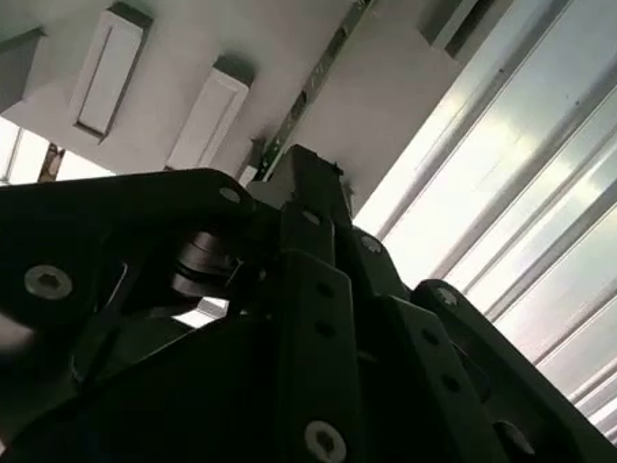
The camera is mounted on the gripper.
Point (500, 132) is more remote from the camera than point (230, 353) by 6.3 inches.
